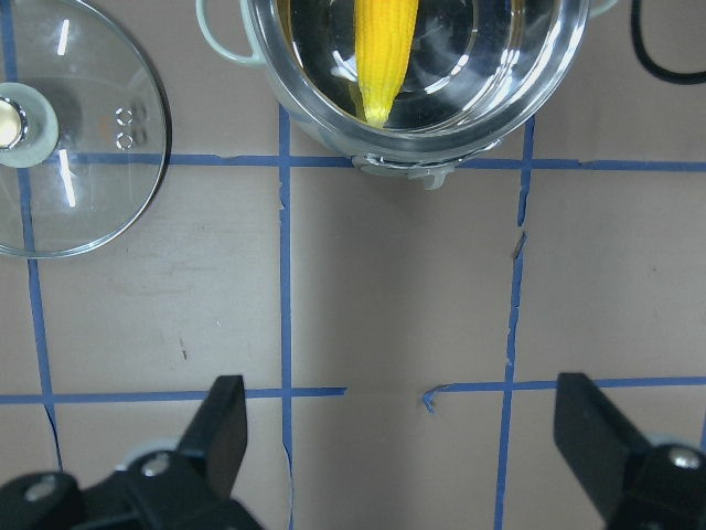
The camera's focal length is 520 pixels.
- What's the distance from my viewpoint to the spot at 281,447, in mm? No need to be exact. Tell me briefly.
- Looks like 556 millimeters.
- depth of the spot at 498,485
(Unit: mm) No need to be exact. Tell me briefly.
- The spot at 498,485 sits about 589 millimeters away.
- What is the distance between the camera and the spot at 624,409, in mm? No need to be exact. Tell me briefly.
- It's 584 millimeters away.
- depth of the spot at 404,425
(Unit: mm) No need to be exact. Tell me briefly.
- Depth: 564 millimeters.
- Please determine how far apart the spot at 281,447 and the spot at 429,296 are. (Unit: mm) No need to be exact. Tell me briefly.
- It's about 228 millimeters.
- In this picture, how far from the camera is the spot at 149,445, in mm? No need to be exact. Tell me briefly.
- Roughly 541 millimeters.
- What's the camera's distance to the spot at 429,296, in mm? No need to be exact. Tell me briefly.
- I'd estimate 537 millimeters.
